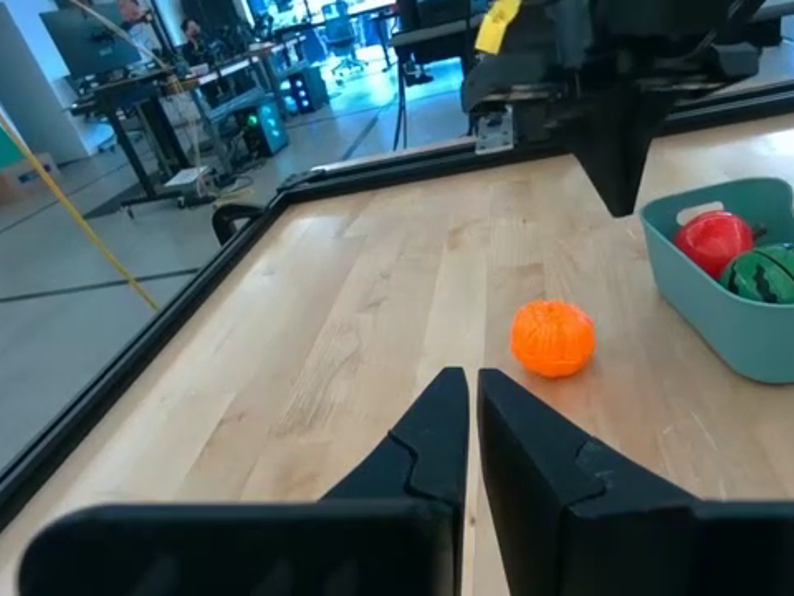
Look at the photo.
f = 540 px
If the ribbed orange toy pumpkin were packed so it is in the same image column as the green striped ball, would that mean pushing it right?
1: yes
2: no
1: yes
Seen from the camera, does reaching the green striped ball from its left put the hand between the ribbed orange toy pumpkin and the green striped ball?
1: no
2: yes
2: yes
